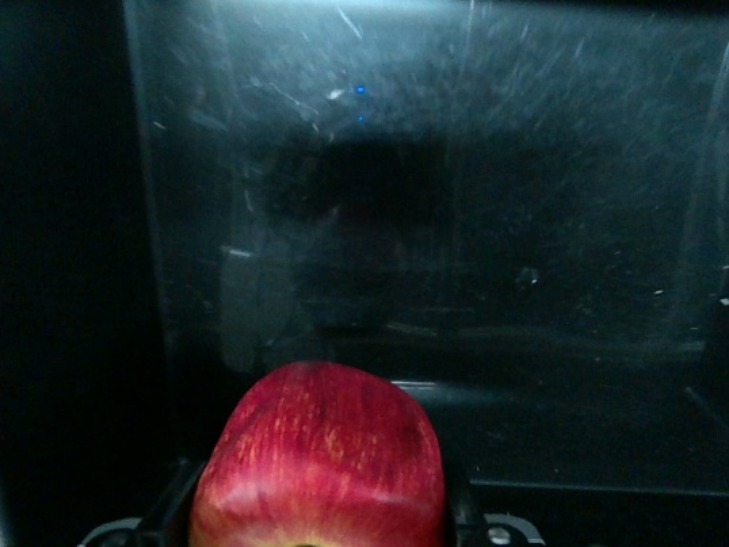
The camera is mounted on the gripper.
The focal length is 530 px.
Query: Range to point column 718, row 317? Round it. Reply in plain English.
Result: In this image, the depth of point column 718, row 317 is roughly 22 centimeters.
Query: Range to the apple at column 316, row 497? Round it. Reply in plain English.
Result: In this image, the depth of the apple at column 316, row 497 is roughly 11 centimeters.
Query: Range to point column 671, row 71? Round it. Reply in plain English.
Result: In this image, the depth of point column 671, row 71 is roughly 18 centimeters.
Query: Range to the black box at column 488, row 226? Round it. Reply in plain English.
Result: In this image, the depth of the black box at column 488, row 226 is roughly 20 centimeters.
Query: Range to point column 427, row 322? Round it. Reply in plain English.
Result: In this image, the depth of point column 427, row 322 is roughly 22 centimeters.
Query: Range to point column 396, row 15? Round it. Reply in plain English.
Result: In this image, the depth of point column 396, row 15 is roughly 17 centimeters.
